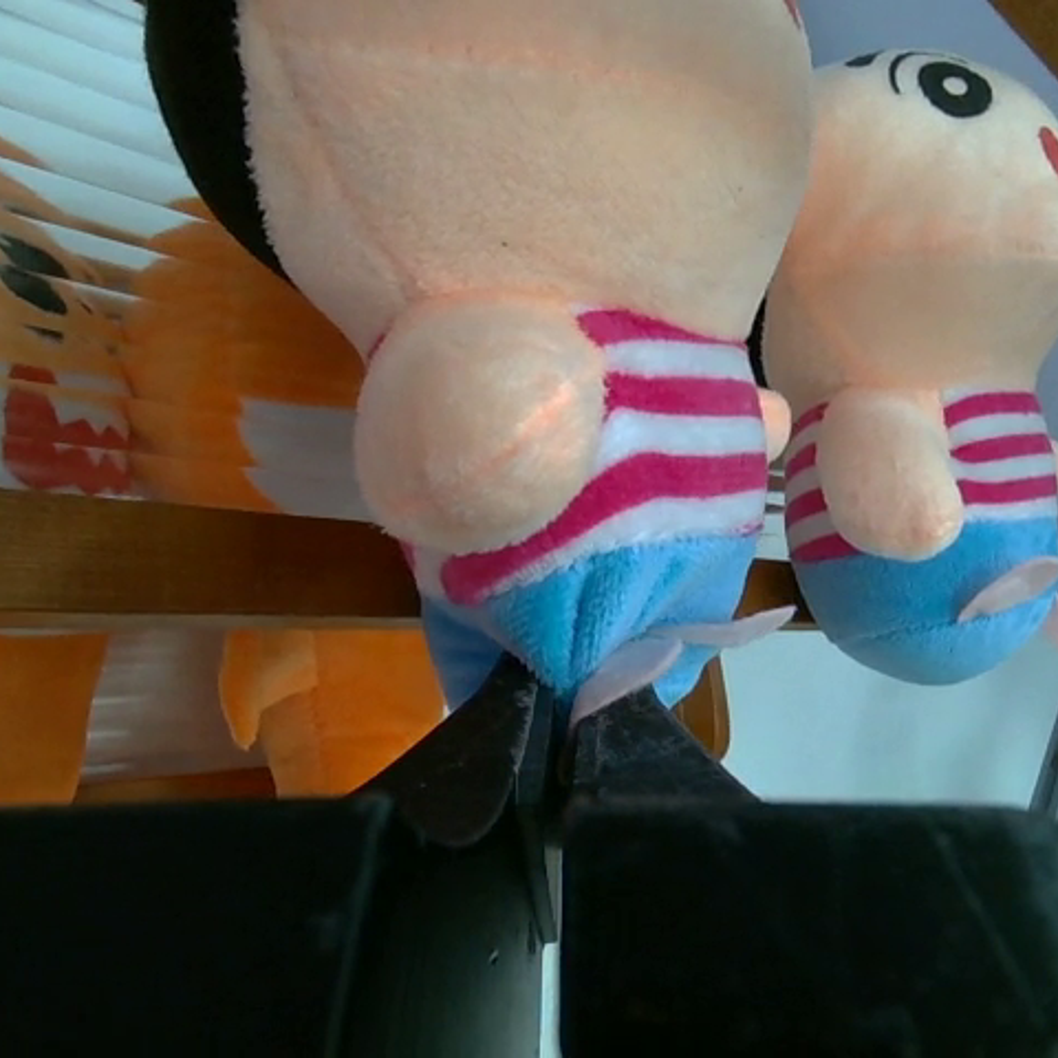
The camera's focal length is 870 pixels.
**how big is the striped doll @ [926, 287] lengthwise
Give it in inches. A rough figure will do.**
6 inches

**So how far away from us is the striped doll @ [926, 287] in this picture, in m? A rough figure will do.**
0.20 metres

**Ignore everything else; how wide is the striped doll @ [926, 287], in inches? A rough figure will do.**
3 inches

